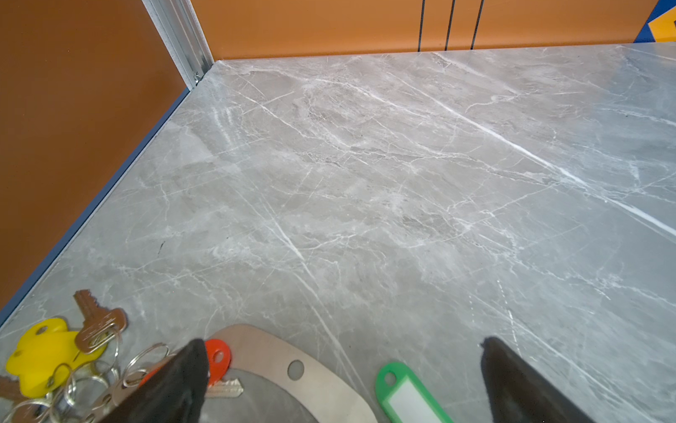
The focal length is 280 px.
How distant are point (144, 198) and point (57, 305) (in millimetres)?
88

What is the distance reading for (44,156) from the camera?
0.262 metres

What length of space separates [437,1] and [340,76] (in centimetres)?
16.1

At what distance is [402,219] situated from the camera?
20.5cm

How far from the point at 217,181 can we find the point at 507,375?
23.9 cm

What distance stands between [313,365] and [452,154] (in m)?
0.185

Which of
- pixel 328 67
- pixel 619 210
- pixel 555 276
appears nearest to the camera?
pixel 555 276

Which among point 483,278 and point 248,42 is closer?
point 483,278

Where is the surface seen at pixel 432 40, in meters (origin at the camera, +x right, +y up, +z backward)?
(0.134, 0.226, -0.379)

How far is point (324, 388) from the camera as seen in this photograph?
0.150 meters

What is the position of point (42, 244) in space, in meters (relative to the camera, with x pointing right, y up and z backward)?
(-0.267, -0.027, -0.263)

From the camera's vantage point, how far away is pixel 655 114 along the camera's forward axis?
9.42 inches

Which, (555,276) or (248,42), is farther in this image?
(248,42)

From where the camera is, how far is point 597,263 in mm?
170

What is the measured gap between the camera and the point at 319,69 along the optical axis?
0.351 meters

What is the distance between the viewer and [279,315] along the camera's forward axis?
0.575ft

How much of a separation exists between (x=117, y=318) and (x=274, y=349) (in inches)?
4.14

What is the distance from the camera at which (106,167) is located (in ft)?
1.043

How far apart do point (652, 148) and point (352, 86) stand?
0.274 metres

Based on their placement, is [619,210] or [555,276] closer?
[555,276]

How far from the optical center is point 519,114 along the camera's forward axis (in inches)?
10.19

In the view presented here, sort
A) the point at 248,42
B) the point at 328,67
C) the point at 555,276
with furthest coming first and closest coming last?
the point at 248,42 > the point at 328,67 > the point at 555,276

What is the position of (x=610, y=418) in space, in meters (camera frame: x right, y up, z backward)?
(0.124, -0.088, -0.130)
